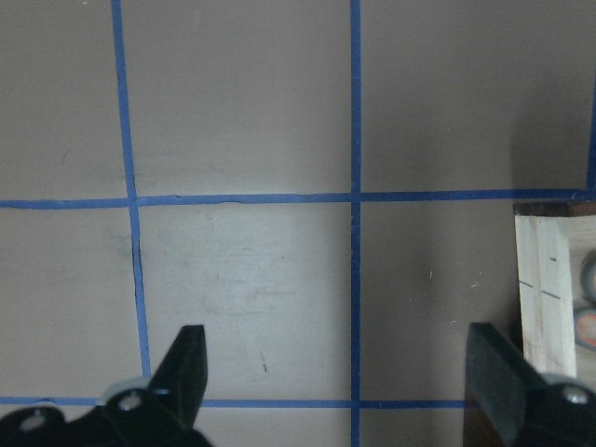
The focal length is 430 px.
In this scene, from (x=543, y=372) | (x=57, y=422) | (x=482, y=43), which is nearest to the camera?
(x=57, y=422)

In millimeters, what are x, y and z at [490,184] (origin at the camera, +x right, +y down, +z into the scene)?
(198, -40, 453)

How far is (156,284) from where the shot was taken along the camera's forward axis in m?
0.479

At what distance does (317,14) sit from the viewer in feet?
1.466

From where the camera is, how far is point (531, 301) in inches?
16.75

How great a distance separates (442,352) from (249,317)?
21.5 centimetres

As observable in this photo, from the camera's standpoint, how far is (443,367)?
47.1 centimetres

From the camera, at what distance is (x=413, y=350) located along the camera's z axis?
1.545 feet

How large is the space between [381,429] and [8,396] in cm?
43.1

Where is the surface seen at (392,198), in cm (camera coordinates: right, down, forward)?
(9.6, -2.5, 45.7)

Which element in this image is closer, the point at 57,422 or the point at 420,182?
the point at 57,422

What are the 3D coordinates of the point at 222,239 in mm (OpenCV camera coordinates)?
(-87, 19, 471)

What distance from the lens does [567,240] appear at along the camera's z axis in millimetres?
364

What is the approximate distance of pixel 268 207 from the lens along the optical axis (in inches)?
18.29

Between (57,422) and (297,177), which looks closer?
(57,422)

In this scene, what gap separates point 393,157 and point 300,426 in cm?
31.6

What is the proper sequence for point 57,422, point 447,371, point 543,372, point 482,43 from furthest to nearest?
point 447,371 > point 482,43 > point 543,372 > point 57,422

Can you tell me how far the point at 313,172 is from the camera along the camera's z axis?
459 mm

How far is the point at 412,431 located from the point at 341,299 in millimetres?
169

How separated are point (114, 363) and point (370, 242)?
320 mm

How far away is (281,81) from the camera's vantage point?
45.4 cm

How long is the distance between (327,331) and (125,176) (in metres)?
0.279
